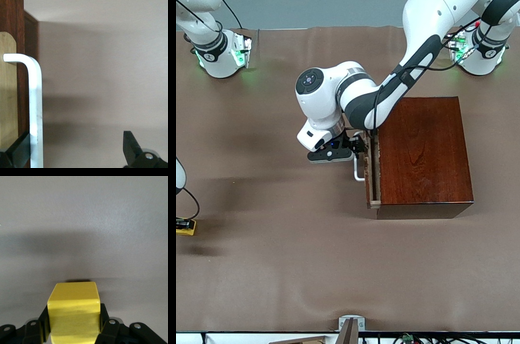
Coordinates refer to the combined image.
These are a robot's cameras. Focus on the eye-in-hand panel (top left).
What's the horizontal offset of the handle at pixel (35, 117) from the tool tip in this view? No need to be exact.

left 4 centimetres

